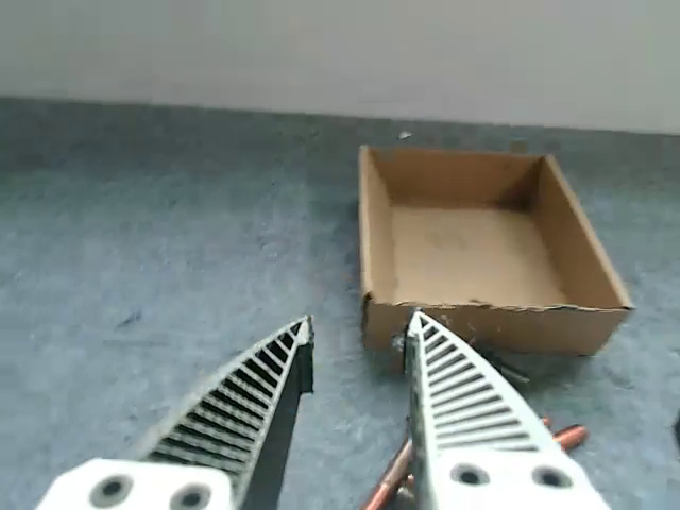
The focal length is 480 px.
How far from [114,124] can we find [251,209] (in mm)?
190

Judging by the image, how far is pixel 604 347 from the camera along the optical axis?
31.4 cm

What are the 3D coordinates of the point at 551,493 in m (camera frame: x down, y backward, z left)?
(0.035, -0.071, -0.031)

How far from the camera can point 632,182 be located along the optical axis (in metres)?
0.440

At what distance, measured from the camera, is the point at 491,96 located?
1.579 ft

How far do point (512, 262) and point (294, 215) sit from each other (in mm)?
174

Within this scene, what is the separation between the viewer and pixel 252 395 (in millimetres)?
100

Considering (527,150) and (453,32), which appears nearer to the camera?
(453,32)

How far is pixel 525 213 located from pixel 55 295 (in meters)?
0.361

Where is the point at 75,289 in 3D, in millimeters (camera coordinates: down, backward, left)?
(24, -331, 181)

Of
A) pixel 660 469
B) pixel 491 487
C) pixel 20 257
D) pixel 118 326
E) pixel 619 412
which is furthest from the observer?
pixel 20 257

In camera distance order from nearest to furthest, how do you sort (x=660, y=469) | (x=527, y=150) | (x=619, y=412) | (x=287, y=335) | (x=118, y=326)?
(x=287, y=335)
(x=660, y=469)
(x=619, y=412)
(x=118, y=326)
(x=527, y=150)

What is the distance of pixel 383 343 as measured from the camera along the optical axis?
30.5cm

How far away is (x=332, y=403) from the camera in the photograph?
11.02 inches

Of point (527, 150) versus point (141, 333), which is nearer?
point (141, 333)

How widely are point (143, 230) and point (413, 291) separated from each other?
21.2 cm

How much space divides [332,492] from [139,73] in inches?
16.70

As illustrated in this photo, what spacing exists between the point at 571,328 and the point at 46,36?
0.510m

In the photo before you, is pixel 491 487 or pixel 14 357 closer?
pixel 491 487

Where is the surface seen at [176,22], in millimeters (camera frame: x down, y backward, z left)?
(-211, -438, 148)

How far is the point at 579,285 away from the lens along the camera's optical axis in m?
0.323

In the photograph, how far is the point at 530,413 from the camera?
8.9 centimetres

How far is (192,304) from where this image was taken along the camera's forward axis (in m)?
0.326
